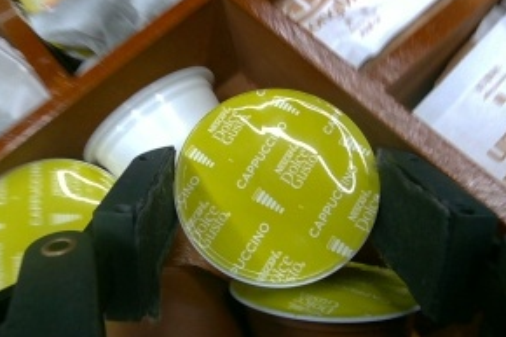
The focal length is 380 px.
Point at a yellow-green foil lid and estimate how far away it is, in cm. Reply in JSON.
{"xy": [278, 185], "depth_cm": 8.2}
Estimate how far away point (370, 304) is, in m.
0.08
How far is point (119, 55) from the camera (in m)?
0.12
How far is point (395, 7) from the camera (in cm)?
12.8
